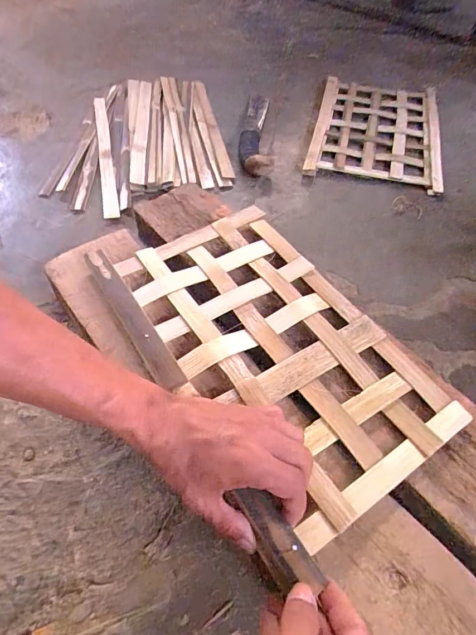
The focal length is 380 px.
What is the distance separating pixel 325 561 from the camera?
10.92 inches

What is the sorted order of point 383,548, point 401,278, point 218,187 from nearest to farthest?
point 383,548 < point 401,278 < point 218,187

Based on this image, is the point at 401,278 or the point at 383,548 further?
the point at 401,278

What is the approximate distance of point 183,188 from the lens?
560 millimetres

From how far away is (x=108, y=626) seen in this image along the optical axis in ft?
0.992

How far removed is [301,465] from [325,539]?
0.058m

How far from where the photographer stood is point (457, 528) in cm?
29.3

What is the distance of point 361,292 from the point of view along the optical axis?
0.495 meters

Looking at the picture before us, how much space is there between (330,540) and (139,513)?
17.1 cm

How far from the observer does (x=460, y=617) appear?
0.857 feet

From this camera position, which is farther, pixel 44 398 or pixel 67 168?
pixel 67 168

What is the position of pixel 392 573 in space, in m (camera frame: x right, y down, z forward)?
(0.111, 0.185, 0.276)

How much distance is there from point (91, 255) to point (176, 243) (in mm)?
100

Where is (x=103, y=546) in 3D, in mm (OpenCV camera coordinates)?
(-116, 198, 331)

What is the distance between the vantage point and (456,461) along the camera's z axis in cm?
32.4

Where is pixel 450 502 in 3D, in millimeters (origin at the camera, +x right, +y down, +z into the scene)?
(169, 147, 303)

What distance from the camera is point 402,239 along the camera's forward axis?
55.0cm

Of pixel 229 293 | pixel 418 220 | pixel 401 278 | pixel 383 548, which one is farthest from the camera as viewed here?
pixel 418 220

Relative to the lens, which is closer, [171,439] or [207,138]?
[171,439]

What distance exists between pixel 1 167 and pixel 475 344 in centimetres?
83.1

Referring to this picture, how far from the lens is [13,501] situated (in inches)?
13.96

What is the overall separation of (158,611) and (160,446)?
0.150 m

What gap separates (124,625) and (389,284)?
453 millimetres
